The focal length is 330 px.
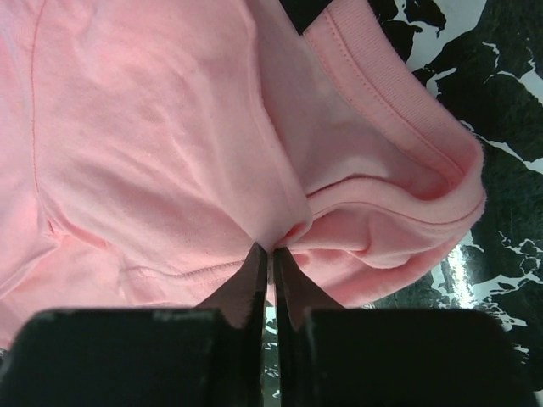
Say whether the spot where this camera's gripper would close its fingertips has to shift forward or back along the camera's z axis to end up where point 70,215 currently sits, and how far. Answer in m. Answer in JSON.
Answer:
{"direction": "forward", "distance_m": 0.044}

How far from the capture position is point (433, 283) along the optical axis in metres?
0.177

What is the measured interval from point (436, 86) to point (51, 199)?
208 millimetres

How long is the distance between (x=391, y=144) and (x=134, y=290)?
0.181 meters

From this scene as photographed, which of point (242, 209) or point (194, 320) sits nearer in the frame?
point (194, 320)

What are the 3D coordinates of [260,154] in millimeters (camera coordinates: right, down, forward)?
(-6, -22, 139)

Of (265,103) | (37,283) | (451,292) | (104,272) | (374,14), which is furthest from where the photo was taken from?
(37,283)

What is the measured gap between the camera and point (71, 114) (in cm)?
15.9

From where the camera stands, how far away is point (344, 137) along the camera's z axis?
0.133 metres

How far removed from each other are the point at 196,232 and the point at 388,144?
0.098 metres

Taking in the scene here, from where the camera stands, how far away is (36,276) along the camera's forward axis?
10.88 inches

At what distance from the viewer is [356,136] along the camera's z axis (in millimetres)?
131

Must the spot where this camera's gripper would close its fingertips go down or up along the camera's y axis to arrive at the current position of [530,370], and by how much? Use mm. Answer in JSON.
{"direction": "down", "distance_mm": 80}

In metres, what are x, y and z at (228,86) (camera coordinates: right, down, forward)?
(-0.018, -0.047, 0.130)

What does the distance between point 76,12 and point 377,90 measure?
0.124 metres

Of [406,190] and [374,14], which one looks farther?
[406,190]

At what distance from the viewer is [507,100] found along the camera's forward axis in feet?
0.378

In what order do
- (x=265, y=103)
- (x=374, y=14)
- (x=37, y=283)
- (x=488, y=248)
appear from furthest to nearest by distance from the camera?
(x=37, y=283)
(x=488, y=248)
(x=265, y=103)
(x=374, y=14)

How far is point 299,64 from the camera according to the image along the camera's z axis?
124 millimetres

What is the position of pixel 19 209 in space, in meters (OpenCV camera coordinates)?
(-0.172, 0.001, 0.221)

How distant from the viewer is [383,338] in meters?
0.033

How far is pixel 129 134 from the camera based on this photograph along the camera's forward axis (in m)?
0.156

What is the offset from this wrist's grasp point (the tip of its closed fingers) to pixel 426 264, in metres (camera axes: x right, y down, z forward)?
(0.072, 0.007, 0.003)

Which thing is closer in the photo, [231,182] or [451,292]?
[231,182]

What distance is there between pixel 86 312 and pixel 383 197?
121mm

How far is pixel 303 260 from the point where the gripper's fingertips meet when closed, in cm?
2.5

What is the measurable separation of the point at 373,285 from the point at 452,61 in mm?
106
